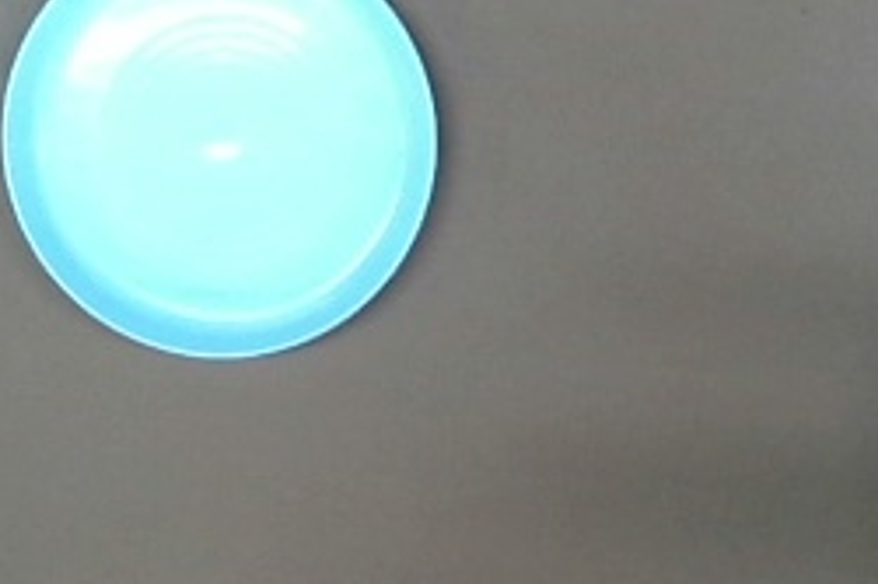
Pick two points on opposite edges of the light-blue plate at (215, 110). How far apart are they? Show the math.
True span ≈ 18.6 cm
Opposite edges: (5, 141), (435, 141)
Span in pixels = 435 - 5 = 430 px
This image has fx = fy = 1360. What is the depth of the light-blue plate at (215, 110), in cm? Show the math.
Depth = focal length · true span / span in pixels = 1360 · 18.6 / 430 = 58.8 cm
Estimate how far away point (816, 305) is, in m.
0.606
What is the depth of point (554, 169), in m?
0.599
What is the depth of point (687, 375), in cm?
61.0
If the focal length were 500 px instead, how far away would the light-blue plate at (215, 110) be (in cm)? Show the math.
Depth = focal length · true span / span in pixels = 500 · 18.6 / 430 = 21.6 cm
